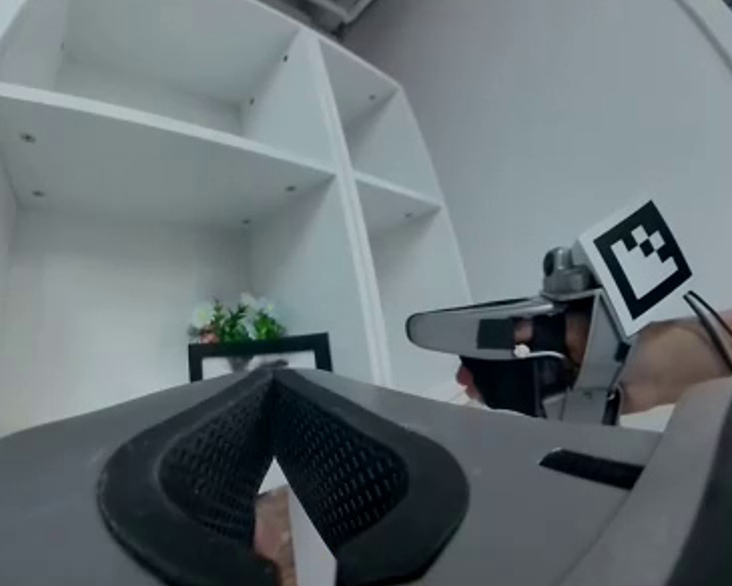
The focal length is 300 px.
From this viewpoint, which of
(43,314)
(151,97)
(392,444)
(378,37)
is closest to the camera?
(392,444)

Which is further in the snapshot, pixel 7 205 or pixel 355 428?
pixel 7 205

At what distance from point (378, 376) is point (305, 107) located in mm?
393

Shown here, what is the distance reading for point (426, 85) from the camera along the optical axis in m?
0.938

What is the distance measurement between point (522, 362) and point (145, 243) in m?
0.477

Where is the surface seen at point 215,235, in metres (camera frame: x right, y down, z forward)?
(-0.252, -0.092, 0.465)

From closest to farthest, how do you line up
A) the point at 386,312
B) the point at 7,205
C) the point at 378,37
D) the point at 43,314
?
the point at 7,205, the point at 43,314, the point at 386,312, the point at 378,37

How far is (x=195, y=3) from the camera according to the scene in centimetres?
27.9

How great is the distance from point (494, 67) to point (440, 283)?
72.9 centimetres

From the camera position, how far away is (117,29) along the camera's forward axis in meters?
0.253

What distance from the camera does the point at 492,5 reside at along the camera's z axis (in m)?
0.745

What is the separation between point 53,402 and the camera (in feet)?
0.837

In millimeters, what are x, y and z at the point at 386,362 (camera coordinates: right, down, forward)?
(24, 80, 372)

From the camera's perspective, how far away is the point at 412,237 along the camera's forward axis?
0.636 m

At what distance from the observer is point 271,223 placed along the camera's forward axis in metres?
0.463

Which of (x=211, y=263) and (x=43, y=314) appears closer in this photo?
(x=43, y=314)

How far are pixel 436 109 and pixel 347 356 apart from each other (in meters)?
0.915

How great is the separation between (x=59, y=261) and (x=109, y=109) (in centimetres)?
25.8

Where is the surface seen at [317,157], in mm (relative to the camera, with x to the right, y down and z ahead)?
(-60, -187, 393)

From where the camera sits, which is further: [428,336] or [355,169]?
[355,169]

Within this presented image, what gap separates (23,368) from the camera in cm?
22.8

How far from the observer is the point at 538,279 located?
0.824 metres

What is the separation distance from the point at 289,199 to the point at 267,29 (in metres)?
0.321
